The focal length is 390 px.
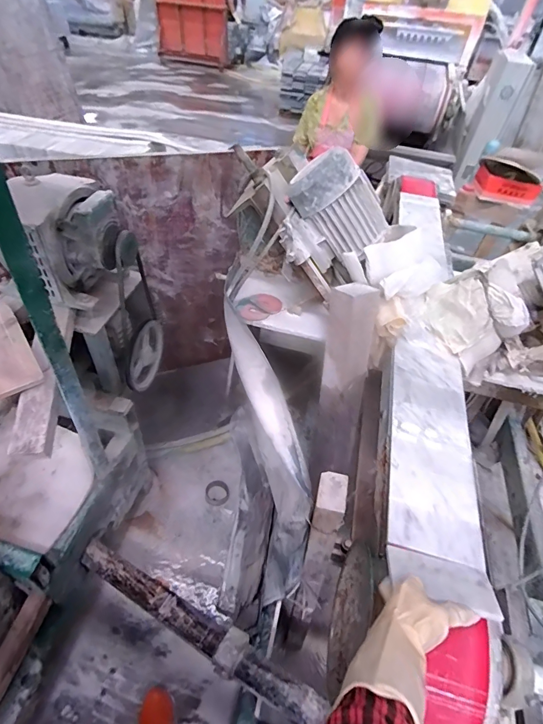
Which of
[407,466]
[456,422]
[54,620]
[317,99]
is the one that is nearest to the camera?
[407,466]

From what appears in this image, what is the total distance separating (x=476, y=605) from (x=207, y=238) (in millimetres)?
1212

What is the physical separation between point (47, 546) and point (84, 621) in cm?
39.3

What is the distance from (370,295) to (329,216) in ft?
0.665

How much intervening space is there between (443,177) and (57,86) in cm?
203.9

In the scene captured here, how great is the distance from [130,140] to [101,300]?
887mm

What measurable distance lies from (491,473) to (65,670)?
1648mm

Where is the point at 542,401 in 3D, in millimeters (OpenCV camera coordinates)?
(746, 112, 1111)

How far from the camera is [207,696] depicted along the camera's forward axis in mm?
1001

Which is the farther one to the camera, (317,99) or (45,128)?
(317,99)

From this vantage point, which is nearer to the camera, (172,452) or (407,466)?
(407,466)

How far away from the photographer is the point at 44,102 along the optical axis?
1.995 m

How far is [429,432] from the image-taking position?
2.540 feet

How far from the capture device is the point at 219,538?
1.327 meters

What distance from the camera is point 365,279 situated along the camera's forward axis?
3.082 ft

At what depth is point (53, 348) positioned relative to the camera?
0.658 metres

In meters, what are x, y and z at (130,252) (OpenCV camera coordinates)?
(-0.320, -0.246, 0.867)

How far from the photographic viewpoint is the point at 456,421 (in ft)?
2.659

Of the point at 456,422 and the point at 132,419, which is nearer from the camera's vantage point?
the point at 456,422

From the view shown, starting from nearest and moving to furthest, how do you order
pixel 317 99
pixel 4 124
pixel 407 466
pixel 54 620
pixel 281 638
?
pixel 407 466 < pixel 54 620 < pixel 281 638 < pixel 4 124 < pixel 317 99

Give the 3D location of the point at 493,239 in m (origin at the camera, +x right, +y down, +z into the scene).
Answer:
(1.057, -0.582, 1.941)

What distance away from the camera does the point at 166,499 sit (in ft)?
4.523

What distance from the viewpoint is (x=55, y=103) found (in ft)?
6.696
